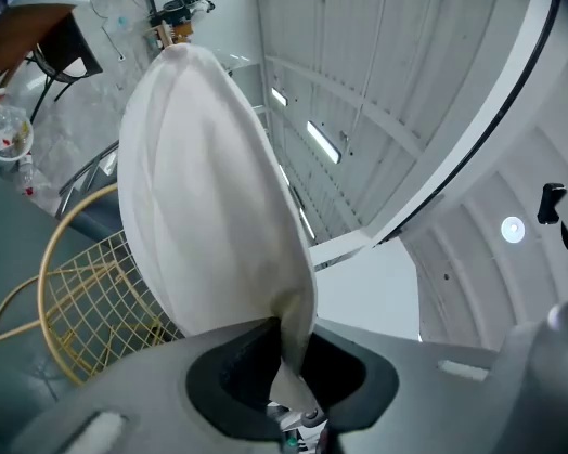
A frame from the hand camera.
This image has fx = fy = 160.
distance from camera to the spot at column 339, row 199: 3.38 m.
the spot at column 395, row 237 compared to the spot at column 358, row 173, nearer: The spot at column 358, row 173.
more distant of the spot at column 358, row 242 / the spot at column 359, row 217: The spot at column 359, row 217.
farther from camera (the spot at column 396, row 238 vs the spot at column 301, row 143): The spot at column 301, row 143.
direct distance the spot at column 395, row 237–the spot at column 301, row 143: 3.41 m.
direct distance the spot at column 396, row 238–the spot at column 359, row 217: 1.19 m.
